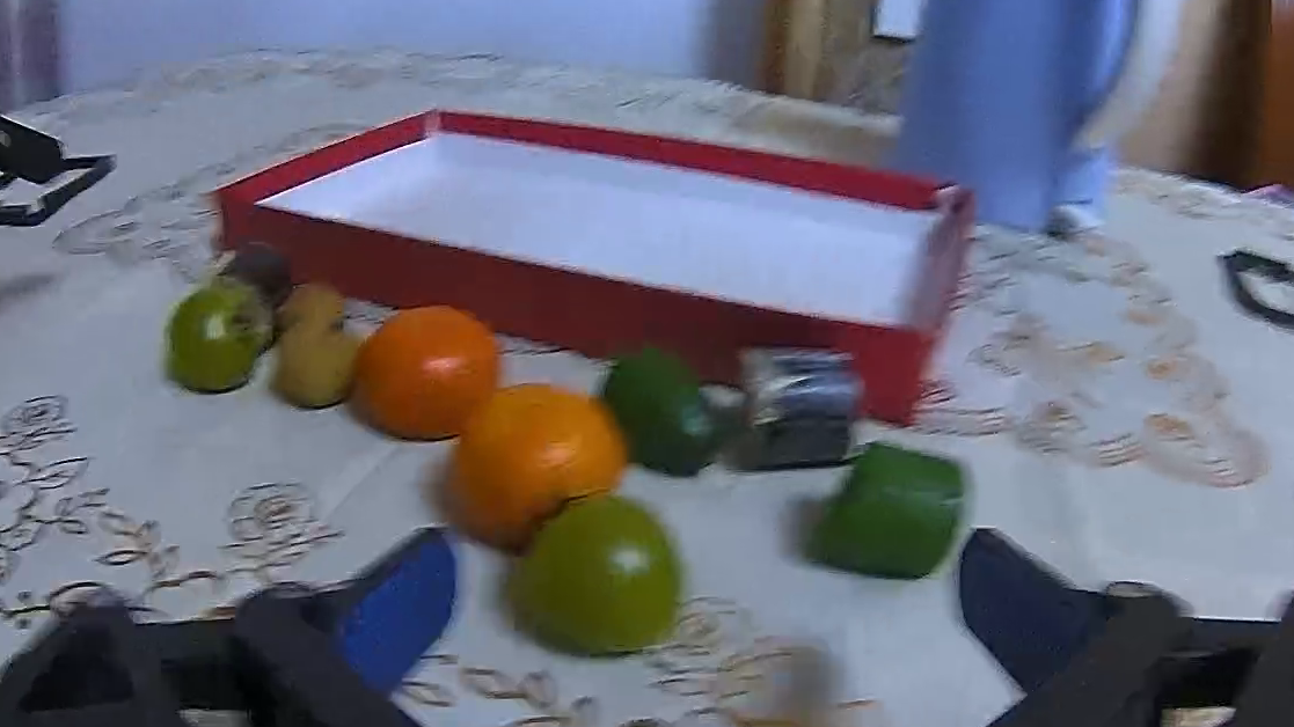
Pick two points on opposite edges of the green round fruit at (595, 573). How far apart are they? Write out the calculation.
Physical span ≈ 3.5 cm
Opposite edges: (595, 497), (595, 654)
Span in pixels = 654 - 497 = 157 px
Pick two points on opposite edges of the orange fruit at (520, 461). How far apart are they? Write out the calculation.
Physical span ≈ 4.7 cm
Opposite edges: (452, 504), (605, 408)
Span in pixels = √((605 - 452)² + (504 - 408)²) = 181 px
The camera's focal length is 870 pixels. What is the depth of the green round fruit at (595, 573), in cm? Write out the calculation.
Distance from the camera = focal length · physical span / span in pixels = 870 · 3.5 / 157 = 19.4 cm
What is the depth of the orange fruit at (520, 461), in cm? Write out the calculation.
Distance from the camera = focal length · physical span / span in pixels = 870 · 4.7 / 181 = 22.6 cm
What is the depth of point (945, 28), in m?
0.496
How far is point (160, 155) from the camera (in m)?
0.517
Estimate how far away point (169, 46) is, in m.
1.159
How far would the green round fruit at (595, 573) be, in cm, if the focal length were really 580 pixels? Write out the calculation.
Distance from the camera = focal length · physical span / span in pixels = 580 · 3.5 / 157 = 12.9 cm
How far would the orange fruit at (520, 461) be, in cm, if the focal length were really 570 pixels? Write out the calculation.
Distance from the camera = focal length · physical span / span in pixels = 570 · 4.7 / 181 = 14.8 cm
